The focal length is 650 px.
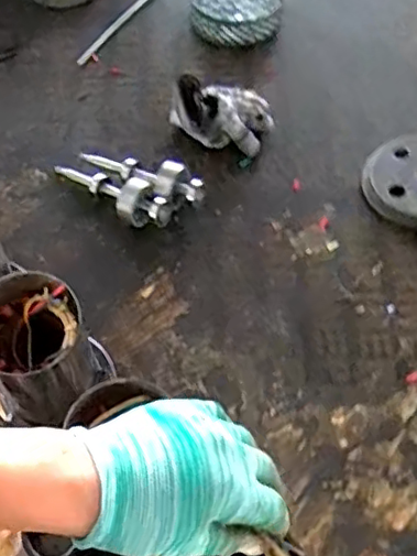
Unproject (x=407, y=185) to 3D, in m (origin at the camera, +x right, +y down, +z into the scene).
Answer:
(0.226, -0.105, 0.779)

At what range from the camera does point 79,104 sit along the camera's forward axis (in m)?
0.86

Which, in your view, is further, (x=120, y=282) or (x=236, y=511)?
(x=120, y=282)

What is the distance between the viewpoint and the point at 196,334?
2.290ft

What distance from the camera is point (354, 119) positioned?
849mm

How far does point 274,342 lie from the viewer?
0.70 meters

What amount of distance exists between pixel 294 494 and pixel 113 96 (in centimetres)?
55.6

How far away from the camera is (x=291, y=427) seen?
649 millimetres

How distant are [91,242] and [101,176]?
0.259 feet

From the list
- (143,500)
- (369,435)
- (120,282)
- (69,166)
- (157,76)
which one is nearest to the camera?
(143,500)

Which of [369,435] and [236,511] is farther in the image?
[369,435]

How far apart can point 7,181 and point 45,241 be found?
10.7 cm

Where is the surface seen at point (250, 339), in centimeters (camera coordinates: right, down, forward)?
(4.4, 6.6, 69.8)

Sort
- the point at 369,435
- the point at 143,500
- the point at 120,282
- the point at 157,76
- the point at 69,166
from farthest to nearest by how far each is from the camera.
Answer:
the point at 157,76 > the point at 69,166 > the point at 120,282 > the point at 369,435 > the point at 143,500

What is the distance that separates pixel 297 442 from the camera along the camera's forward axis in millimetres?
641

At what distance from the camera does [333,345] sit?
699 mm

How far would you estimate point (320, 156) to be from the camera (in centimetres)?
81.9

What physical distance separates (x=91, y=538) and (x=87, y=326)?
35.7 centimetres

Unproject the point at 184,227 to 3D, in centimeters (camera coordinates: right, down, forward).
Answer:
(-2.9, -5.8, 76.0)

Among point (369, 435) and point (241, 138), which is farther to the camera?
point (241, 138)

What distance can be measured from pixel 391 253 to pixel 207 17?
427 mm

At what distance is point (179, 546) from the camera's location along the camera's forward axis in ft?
1.24

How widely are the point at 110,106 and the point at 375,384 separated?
0.49m
